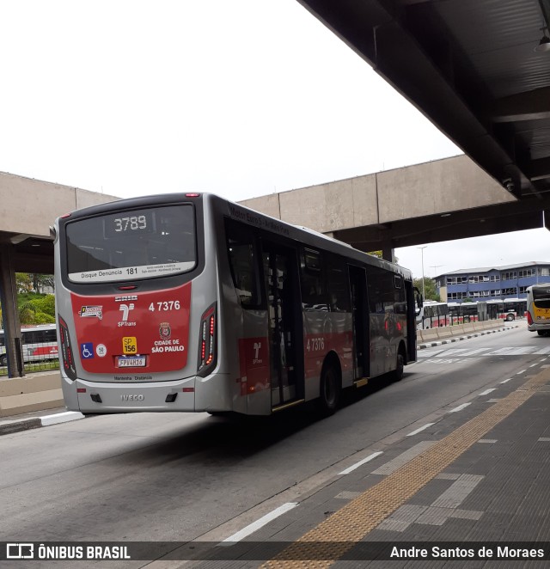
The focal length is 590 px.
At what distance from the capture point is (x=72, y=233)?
789 cm

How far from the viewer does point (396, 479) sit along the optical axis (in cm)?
593

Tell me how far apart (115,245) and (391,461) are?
169 inches

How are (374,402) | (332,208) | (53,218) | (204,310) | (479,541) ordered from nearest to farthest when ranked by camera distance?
(479,541)
(204,310)
(374,402)
(53,218)
(332,208)

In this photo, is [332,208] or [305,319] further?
[332,208]

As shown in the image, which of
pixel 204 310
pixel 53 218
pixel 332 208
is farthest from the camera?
pixel 332 208

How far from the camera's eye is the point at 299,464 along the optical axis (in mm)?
6945

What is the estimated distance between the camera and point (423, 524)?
459 centimetres

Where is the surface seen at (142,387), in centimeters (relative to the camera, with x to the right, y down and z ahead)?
(-161, 124, 712)

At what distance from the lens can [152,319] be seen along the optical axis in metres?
7.14

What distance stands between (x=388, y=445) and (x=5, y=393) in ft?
28.6

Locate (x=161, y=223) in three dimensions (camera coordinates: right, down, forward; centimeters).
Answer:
(-141, -76, 731)

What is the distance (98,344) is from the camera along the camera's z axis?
293 inches

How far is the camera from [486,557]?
3990 mm

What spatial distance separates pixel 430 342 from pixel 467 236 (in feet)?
20.6

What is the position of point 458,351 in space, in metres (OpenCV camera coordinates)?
(7.89, 2.90, 25.30)

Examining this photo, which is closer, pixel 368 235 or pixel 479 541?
pixel 479 541

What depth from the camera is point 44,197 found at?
67.2 feet

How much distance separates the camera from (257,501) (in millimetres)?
5551

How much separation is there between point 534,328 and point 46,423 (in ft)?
103

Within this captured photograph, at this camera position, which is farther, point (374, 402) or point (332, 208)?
point (332, 208)

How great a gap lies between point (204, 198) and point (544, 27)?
7432mm

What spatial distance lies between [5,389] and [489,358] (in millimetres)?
15734
